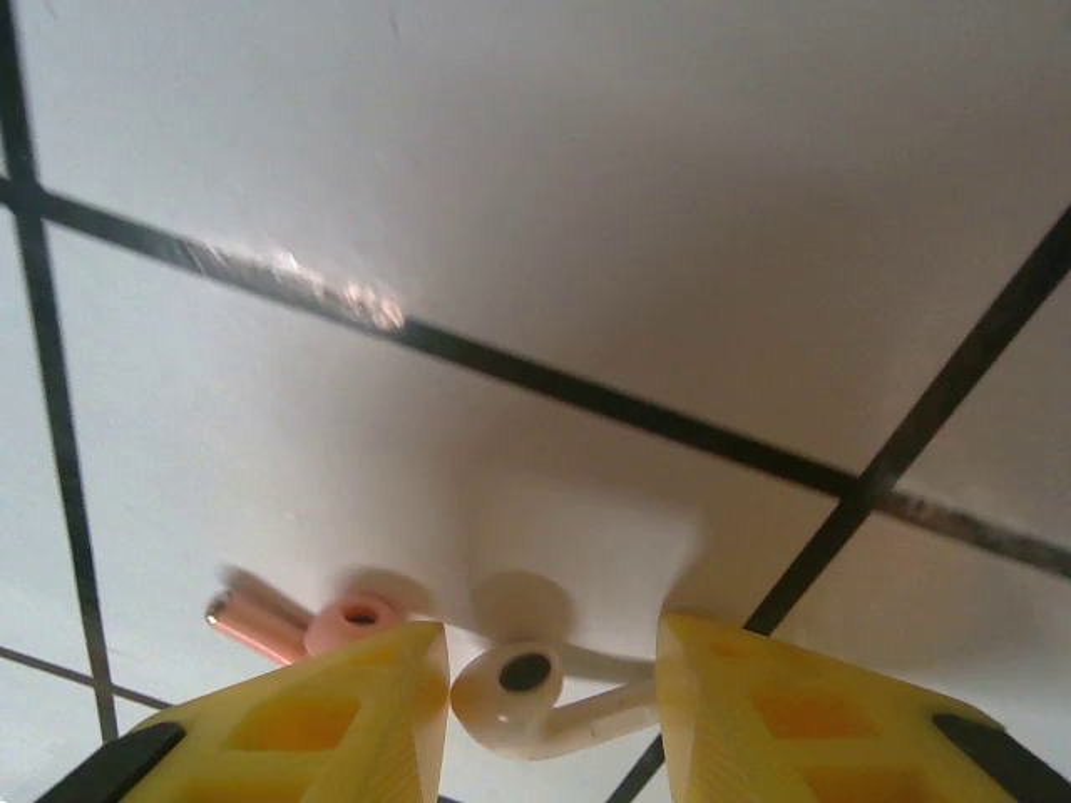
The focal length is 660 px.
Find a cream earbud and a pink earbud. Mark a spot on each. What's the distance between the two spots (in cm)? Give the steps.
Cream earbud: at (512, 678), depth ≈ 9.3 cm
Pink earbud: at (343, 619), depth ≈ 9.6 cm
Offset in the image plane ≈ 2.6 cm
Depth offset = 9.6 − 9.3 = 0.3 cm
Straight-line distance = √(offset in the image plane² + depth offset²) = √(2.6² + 0.3²) = 2.6 cm
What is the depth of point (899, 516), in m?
0.076
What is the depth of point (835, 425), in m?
0.071
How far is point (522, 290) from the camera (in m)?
0.068
